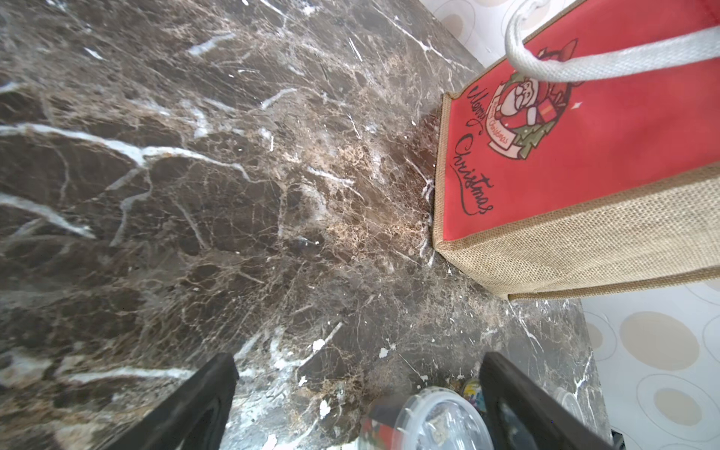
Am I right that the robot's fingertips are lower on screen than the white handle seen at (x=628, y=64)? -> Yes.
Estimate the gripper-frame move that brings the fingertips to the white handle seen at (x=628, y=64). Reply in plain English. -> 18.2 centimeters to the right, 10.2 centimeters up and 13.3 centimeters forward.
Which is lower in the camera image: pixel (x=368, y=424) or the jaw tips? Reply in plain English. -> In the camera image, pixel (x=368, y=424) appears lower than the jaw tips.
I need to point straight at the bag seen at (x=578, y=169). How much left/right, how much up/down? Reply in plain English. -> About 18.2 centimeters to the right and 3.3 centimeters up.
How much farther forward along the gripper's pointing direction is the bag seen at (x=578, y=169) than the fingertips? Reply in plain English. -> About 14.1 centimeters along the axis.
